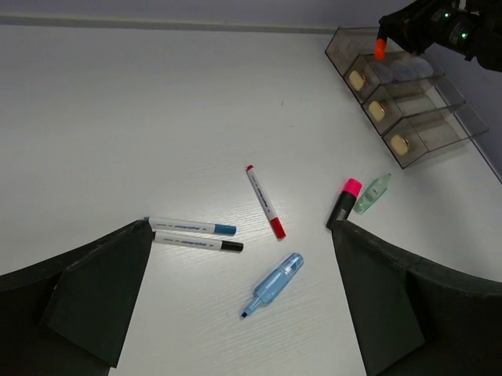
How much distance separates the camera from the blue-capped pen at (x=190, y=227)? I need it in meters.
About 0.41 m.
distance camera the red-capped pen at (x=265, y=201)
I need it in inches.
About 18 in.
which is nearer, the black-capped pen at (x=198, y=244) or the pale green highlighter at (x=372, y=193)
It's the black-capped pen.
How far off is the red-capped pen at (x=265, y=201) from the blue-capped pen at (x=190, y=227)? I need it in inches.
Roughly 5 in in a straight line.
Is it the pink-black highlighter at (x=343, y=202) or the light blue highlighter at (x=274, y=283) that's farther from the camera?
The pink-black highlighter is more distant.
